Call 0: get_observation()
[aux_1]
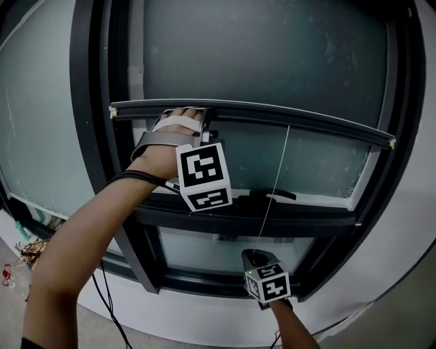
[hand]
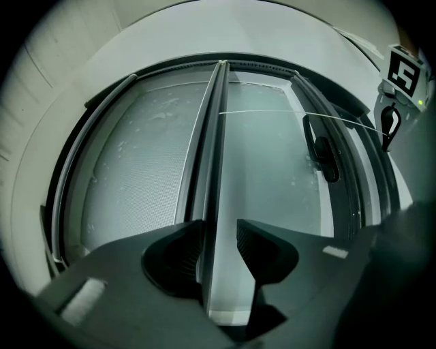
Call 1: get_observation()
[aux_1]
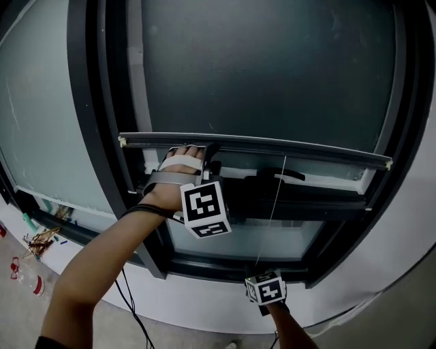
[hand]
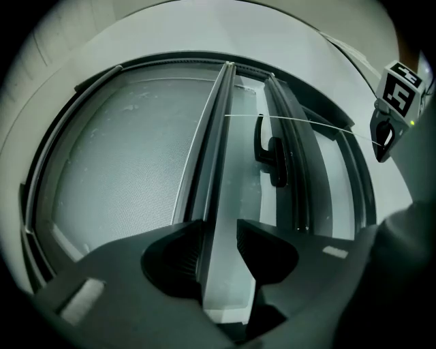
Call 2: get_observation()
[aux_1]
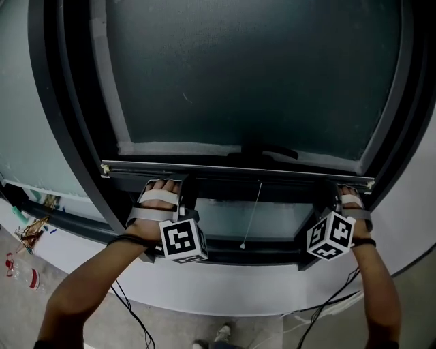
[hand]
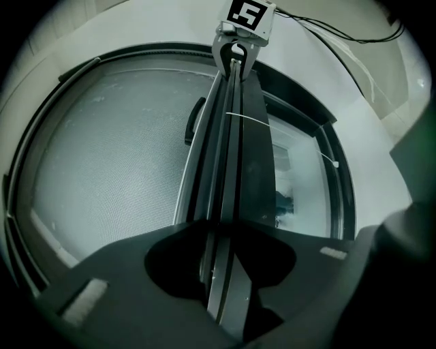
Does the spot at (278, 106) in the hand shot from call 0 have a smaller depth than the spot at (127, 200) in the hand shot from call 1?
No
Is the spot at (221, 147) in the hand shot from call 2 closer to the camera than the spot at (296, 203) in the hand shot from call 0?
Yes
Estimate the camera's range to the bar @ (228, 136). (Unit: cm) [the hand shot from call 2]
About 12.6 centimeters
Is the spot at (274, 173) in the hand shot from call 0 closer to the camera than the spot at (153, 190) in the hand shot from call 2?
No
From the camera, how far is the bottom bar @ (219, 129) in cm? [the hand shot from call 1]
About 12.4 centimeters
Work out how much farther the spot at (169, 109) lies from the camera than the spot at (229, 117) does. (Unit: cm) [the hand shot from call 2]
About 10.1 centimeters
